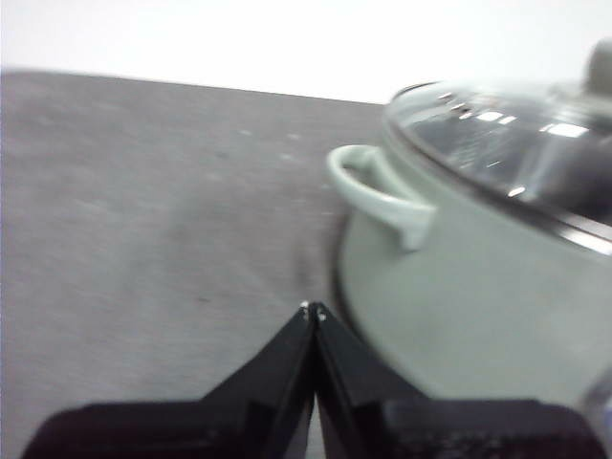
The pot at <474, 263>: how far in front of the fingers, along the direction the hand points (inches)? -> Approx. 2.5 in.
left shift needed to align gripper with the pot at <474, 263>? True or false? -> False.
